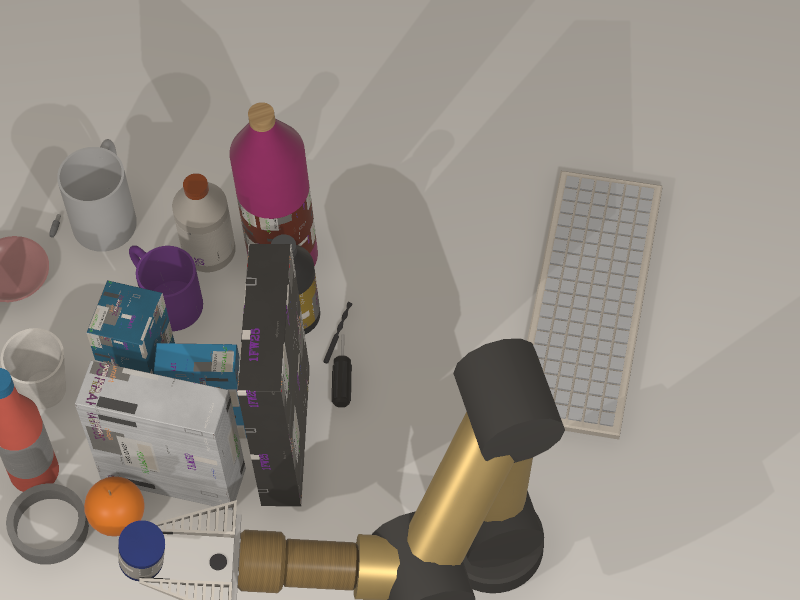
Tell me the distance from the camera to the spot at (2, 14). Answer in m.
3.08 metres
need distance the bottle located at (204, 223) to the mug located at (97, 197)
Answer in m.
0.21 metres
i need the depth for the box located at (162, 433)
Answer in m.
2.56 metres
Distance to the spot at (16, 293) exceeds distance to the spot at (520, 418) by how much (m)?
0.56 metres
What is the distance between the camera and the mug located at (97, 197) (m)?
2.92 metres
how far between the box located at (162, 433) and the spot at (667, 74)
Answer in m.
0.87 metres
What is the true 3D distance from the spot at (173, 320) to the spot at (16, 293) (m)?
0.21 metres
